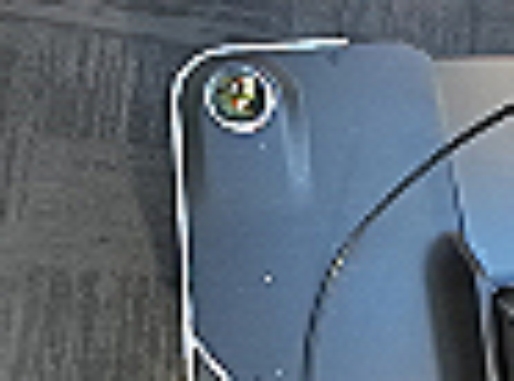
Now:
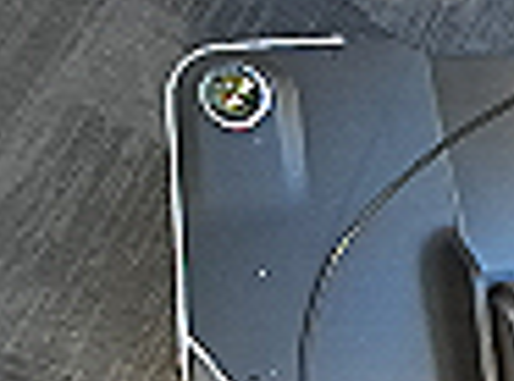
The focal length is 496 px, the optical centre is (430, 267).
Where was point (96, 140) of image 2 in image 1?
[69, 297]
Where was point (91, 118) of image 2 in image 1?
[54, 278]
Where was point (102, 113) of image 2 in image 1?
[62, 268]
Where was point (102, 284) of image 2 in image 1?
out of view
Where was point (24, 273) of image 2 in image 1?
out of view
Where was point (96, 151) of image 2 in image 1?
[74, 308]
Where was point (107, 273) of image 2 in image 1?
out of view
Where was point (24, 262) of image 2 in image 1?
out of view
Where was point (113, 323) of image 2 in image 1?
out of view
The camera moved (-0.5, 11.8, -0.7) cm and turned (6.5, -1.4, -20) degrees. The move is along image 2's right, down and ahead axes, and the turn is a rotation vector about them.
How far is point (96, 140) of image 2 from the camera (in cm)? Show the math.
In image 1: (69, 297)
Lens distortion: small
Corrected for the turn = (69, 297) rotated by (-6.5, 1.4, 20) degrees = (89, 230)
Parallax in y = 230 − 140 = 90 px
Pixels from centre = 230 − 267 = -37 px
Depth = (focal length × move down − pixels from centre × move ahead) ÷ parallax = (496 × 11.8 − (-37) × (-0.7)) ÷ 90 = (5852.8 − 25.9) ÷ 90 = 5826.9 ÷ 90 = 64.7 cm
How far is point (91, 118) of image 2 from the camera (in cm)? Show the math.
In image 1: (54, 278)
Lens distortion: small
Corrected for the turn = (54, 278) rotated by (-6.5, 1.4, 20) degrees = (83, 208)
Parallax in y = 208 − 118 = 90 px
Pixels from centre = 208 − 267 = -59 px
Depth = (focal length × move down − pixels from centre × move ahead) ÷ parallax = (496 × 11.8 − (-59) × (-0.7)) ÷ 90 = (5852.8 − 41.3) ÷ 90 = 5811.5 ÷ 90 = 64.6 cm
